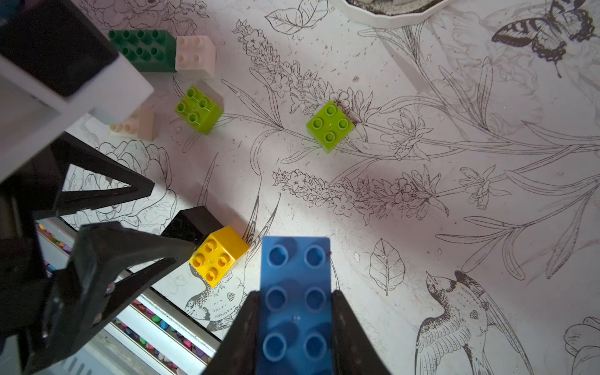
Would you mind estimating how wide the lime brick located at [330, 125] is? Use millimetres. 32
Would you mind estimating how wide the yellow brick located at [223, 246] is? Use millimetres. 30
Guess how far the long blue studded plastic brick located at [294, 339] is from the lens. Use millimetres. 84
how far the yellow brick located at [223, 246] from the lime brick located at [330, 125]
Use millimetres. 136
